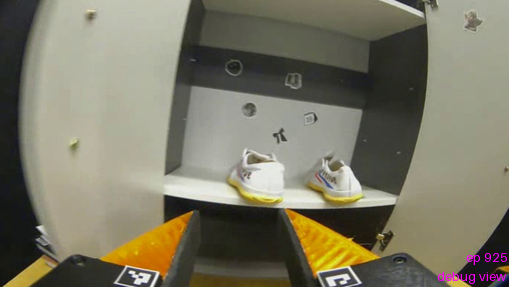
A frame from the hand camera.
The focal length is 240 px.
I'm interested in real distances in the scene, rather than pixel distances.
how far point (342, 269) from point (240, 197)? 315mm
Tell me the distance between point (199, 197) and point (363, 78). 573mm
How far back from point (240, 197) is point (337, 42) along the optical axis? 217mm
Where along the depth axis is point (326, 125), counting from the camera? 656mm
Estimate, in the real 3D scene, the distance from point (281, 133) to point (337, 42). 340mm
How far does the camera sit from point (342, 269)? 73mm
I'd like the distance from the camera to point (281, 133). 654mm
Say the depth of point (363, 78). 627mm
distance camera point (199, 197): 372mm
